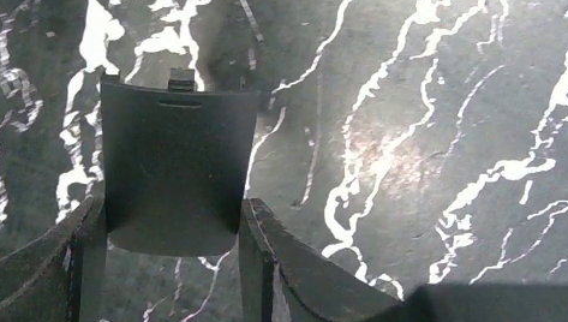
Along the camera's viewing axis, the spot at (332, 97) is 234 mm out.
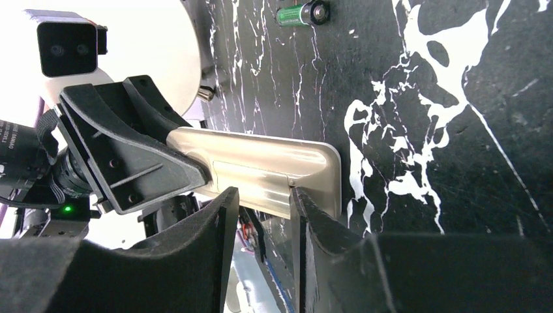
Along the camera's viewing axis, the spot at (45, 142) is 245 mm out.
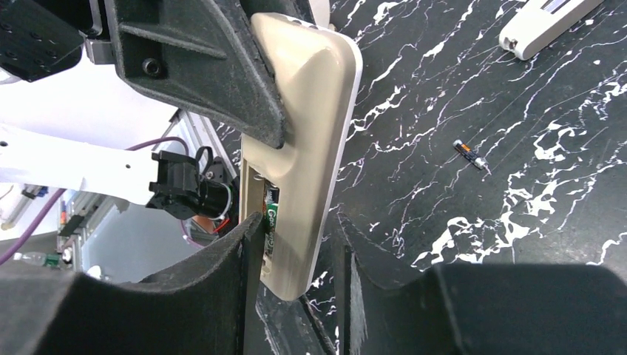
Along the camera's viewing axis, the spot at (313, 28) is 106 mm out.
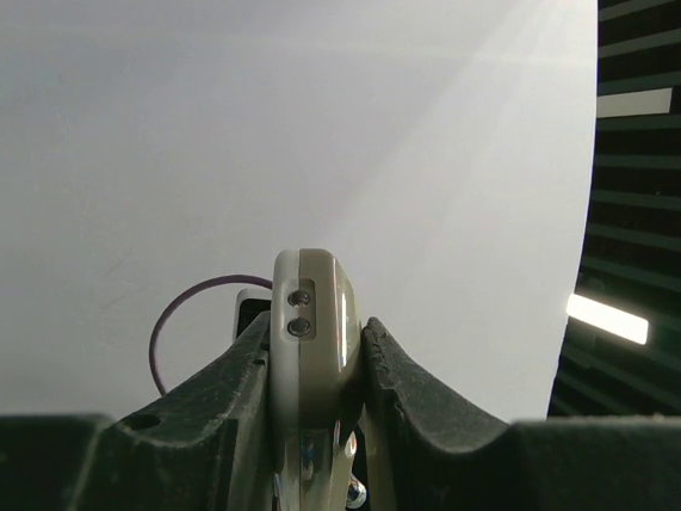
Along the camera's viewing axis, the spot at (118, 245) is 685 mm out.
